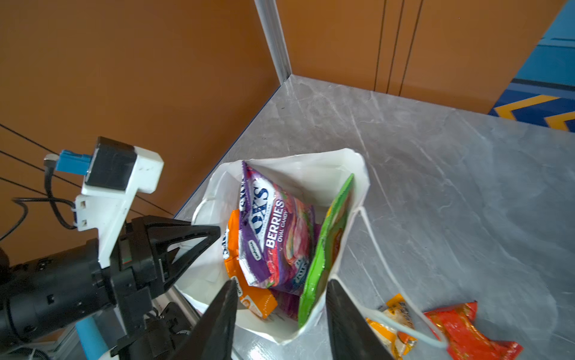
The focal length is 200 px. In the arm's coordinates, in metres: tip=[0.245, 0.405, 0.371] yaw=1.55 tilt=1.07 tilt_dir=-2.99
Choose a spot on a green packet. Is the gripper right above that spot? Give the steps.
Green packet: pixel (326, 243)
Going straight down, the gripper lands at: (320, 302)
Offset right in the picture ~ 0.015 m
Offset up in the picture ~ 0.055 m
Picture right, in the arm's axes = (cos(yaw), sin(yaw)) = (cos(1.55), sin(1.55)) = (0.021, 1.000)
Picture up, in the arm's axes = (-sin(yaw), cos(yaw)) = (-1.000, 0.021)
Move = offset right * picture right + offset up * picture up = 0.015 * (0.021, 1.000) + 0.055 * (-1.000, 0.021) = (-0.055, 0.016) m
New position = tip + move = (0.245, 0.405) + (-0.055, 0.016) = (0.190, 0.421) m
Distance to move = sqrt((-0.055)**2 + 0.016**2) = 0.057 m
Lined up (within 0.02 m)? 0.057 >= 0.02, so no
